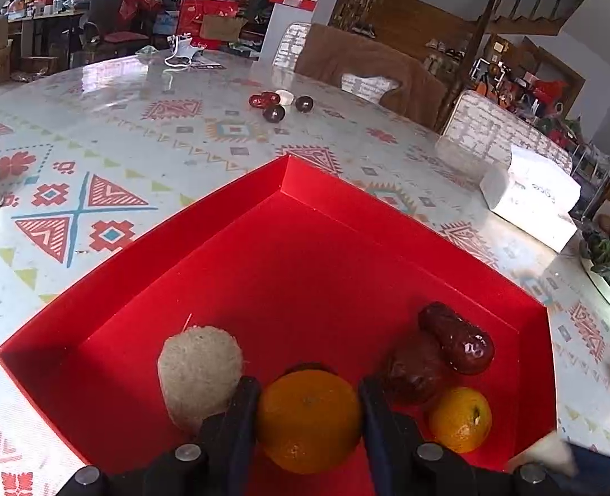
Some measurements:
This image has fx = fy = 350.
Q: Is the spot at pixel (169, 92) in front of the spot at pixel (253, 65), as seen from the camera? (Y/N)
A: Y
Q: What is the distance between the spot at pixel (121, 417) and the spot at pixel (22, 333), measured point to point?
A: approx. 5.4 cm
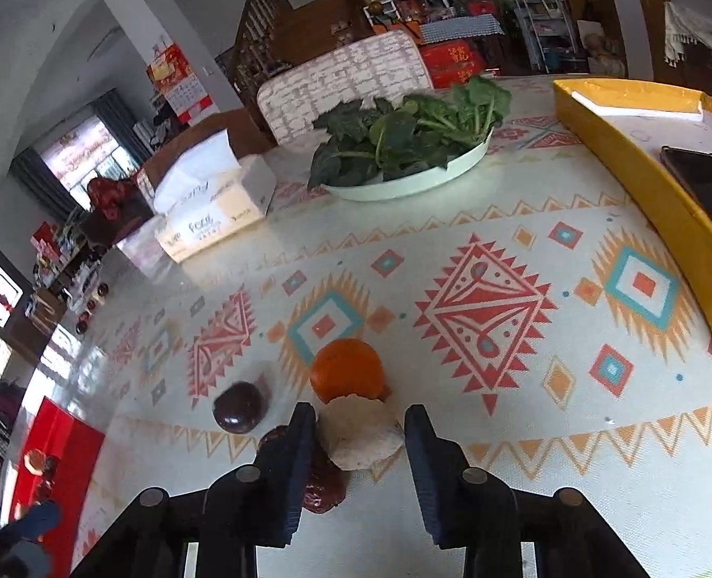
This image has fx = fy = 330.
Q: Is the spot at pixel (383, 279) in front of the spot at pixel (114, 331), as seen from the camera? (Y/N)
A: Y
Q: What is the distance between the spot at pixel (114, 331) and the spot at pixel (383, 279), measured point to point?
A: approx. 38.7 cm
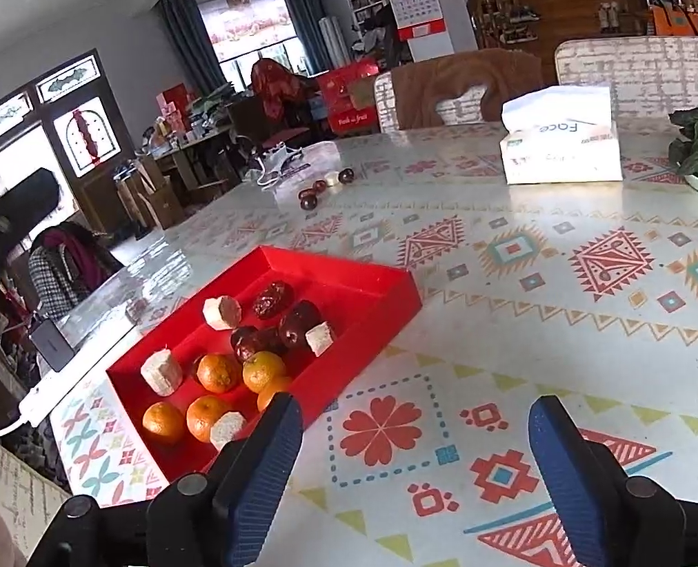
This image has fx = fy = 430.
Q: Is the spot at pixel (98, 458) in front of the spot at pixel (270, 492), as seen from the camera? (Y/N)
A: N
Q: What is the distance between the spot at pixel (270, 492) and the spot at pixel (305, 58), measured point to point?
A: approx. 747.9 cm
